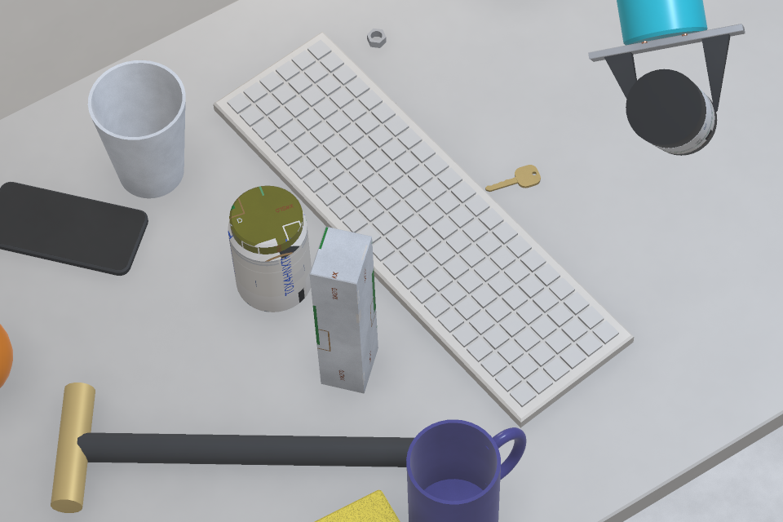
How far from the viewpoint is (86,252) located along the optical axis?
1996mm

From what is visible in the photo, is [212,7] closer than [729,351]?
No

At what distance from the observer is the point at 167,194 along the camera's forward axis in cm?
203.7

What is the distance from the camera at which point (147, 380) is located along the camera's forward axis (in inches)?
76.23

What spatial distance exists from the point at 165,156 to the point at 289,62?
0.182 metres

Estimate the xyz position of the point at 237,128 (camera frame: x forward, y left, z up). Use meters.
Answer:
(2.058, 0.142, 0.122)

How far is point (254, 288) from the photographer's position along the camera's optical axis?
6.341 feet

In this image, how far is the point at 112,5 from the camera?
8.576 ft

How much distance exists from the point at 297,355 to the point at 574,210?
0.287 m

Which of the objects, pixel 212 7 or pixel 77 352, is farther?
pixel 212 7

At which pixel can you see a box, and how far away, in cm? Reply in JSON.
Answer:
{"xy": [344, 308], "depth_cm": 180.6}

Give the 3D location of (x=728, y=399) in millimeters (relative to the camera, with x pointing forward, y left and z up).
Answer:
(1914, -289, -118)

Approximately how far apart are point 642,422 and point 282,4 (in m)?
0.556

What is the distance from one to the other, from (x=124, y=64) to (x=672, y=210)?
0.508 meters

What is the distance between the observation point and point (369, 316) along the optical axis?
1861 millimetres

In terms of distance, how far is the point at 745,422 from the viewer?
1902 mm

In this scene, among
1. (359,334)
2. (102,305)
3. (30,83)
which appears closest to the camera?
(359,334)

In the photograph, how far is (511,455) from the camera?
1.844 m

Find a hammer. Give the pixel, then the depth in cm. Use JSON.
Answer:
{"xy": [196, 449], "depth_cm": 187.3}
